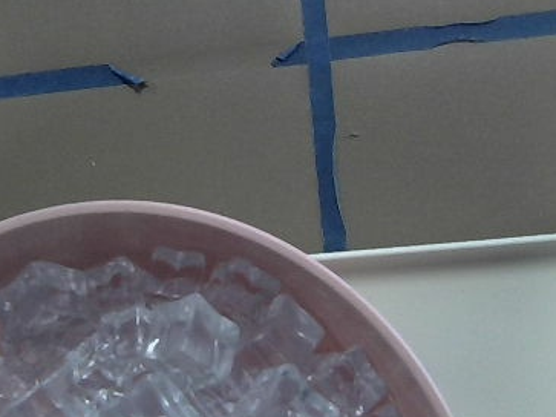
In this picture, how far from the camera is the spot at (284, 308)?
approx. 239 mm

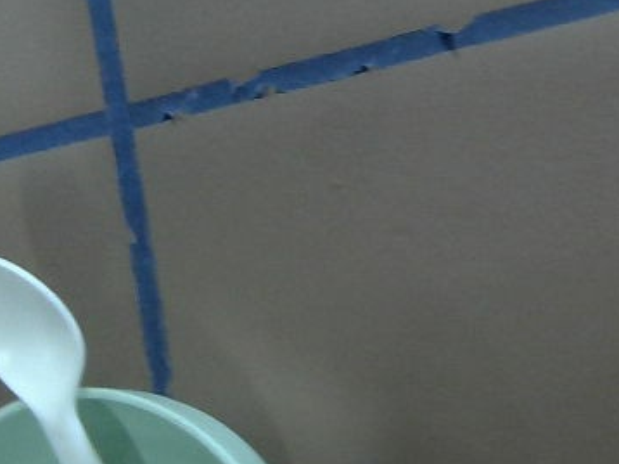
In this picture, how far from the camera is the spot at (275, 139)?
approx. 286 mm

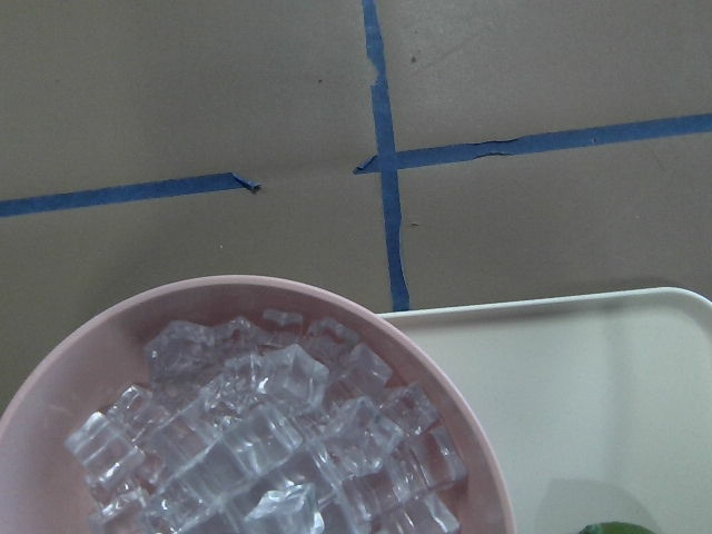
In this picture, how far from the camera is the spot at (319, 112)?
approx. 299 mm

